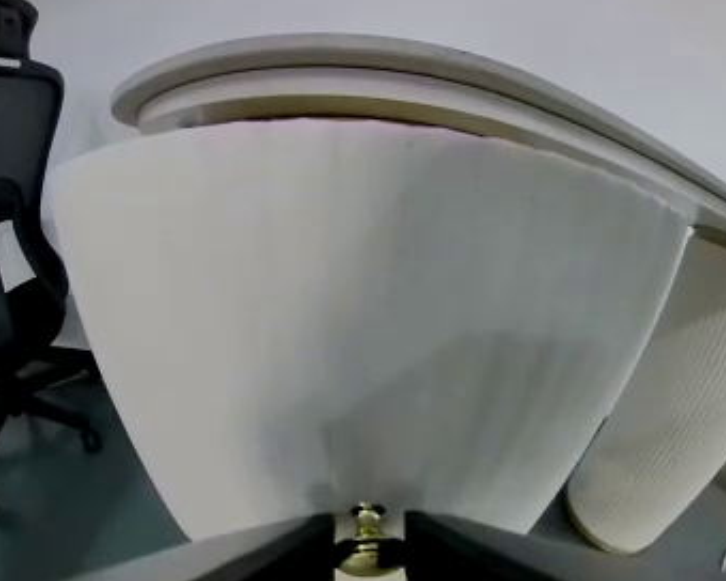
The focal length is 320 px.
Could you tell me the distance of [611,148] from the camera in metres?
0.199

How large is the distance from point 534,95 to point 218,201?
0.180m

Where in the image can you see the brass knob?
(364,541)

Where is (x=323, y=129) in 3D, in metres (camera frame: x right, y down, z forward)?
(-0.009, -0.038, 0.074)

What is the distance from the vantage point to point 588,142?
19.6cm

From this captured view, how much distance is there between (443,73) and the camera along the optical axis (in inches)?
6.11

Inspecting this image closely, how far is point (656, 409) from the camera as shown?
1.500ft

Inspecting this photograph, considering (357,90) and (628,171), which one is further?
(628,171)

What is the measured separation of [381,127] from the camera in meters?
0.075

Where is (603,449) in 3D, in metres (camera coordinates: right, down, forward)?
(0.544, 0.330, 0.557)

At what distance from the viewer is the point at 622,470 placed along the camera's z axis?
18.88 inches

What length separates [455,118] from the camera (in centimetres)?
18.5

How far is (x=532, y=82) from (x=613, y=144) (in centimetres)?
9.5

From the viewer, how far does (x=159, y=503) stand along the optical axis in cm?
54.0

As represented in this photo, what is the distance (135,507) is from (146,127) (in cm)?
75.1

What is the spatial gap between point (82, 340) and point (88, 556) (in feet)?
2.564
